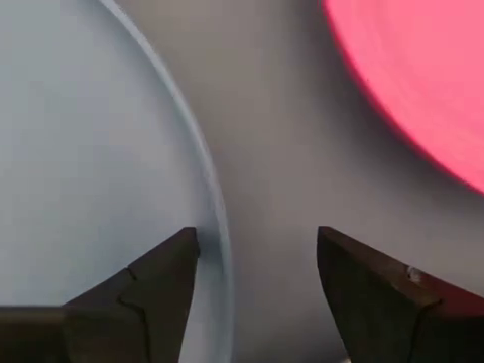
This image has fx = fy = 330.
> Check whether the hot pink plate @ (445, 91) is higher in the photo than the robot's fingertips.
Yes
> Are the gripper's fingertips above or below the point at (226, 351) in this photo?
Above
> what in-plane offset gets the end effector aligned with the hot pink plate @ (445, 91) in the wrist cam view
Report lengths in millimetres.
Right by 71 mm, up by 46 mm
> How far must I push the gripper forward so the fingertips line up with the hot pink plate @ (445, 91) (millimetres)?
28 mm
